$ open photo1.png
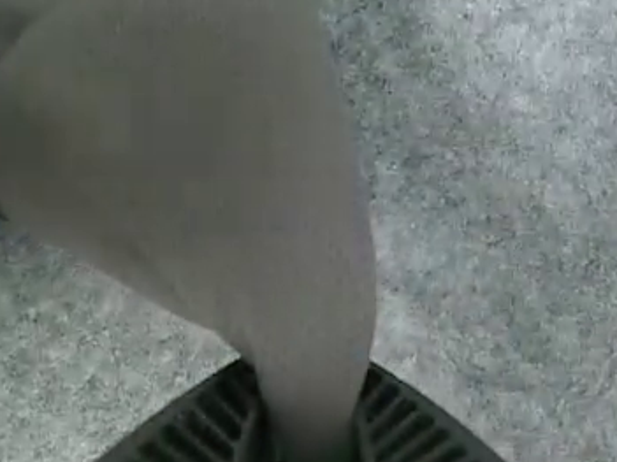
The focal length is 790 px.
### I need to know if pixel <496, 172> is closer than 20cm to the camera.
no

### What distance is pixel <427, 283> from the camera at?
25.2cm

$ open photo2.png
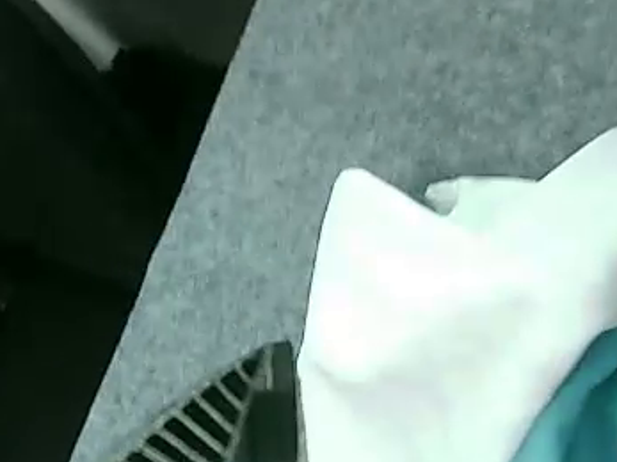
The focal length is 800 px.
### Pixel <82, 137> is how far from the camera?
61.2cm

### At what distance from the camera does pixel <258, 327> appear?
38.1cm

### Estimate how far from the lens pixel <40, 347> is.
98.5cm

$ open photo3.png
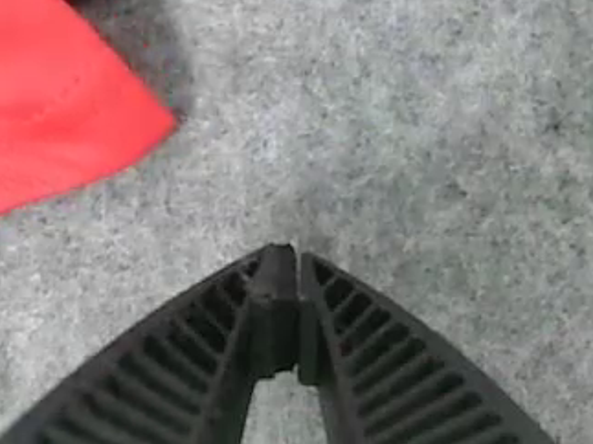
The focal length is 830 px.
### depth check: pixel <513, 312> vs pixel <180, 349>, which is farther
pixel <513, 312>

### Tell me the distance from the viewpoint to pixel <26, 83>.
12.1cm

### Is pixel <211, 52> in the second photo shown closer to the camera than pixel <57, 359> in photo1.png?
no

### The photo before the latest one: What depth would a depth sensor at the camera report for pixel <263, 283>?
38.8cm

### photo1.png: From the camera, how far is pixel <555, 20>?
25.7cm

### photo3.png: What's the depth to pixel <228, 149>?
14.0cm

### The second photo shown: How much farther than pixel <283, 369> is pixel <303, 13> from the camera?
30.5cm

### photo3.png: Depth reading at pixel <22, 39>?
11.9cm

